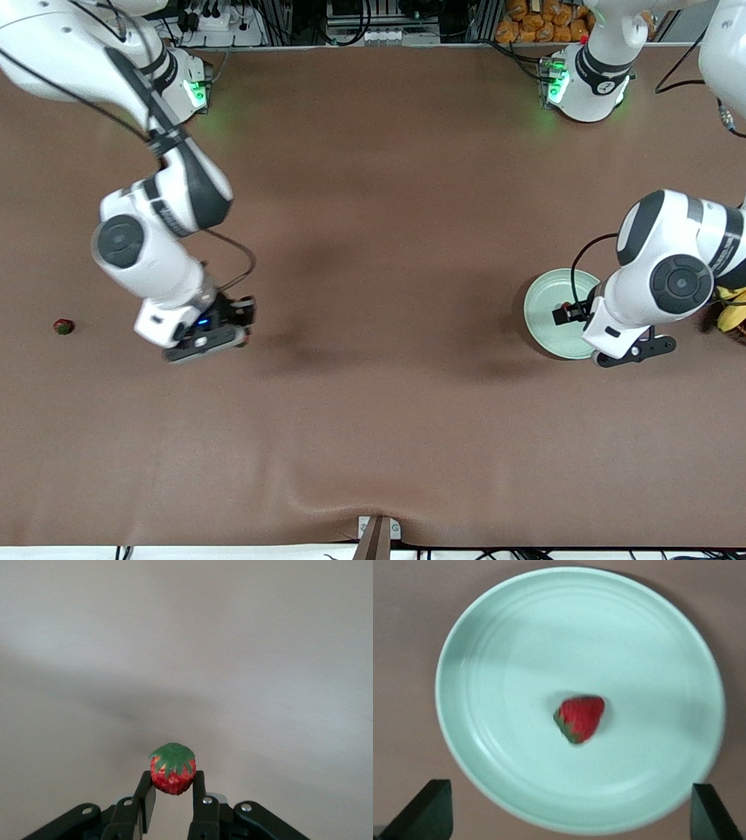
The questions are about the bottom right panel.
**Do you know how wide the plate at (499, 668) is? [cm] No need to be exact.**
roughly 20 cm

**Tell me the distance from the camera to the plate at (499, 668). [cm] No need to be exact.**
roughly 30 cm

